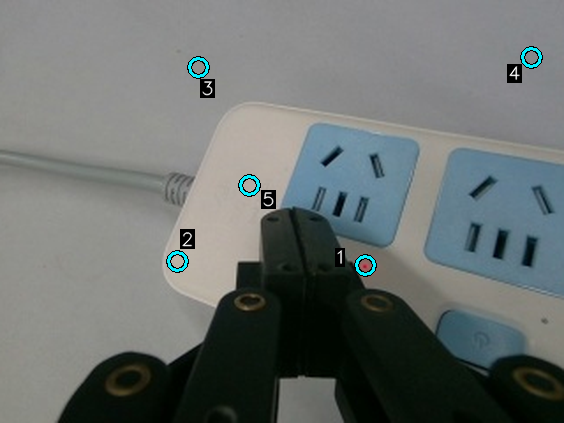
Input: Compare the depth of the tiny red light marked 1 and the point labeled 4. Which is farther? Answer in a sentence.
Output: That would be the point labeled 4.
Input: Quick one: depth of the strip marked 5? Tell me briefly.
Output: About 0.122 metres from the camera.
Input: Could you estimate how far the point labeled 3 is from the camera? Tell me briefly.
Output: Somewhere near 0.182 metres.
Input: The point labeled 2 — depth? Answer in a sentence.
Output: Its depth is about 0.119 metres.
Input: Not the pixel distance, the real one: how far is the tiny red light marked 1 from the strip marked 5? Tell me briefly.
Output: 0.043 metres or so.
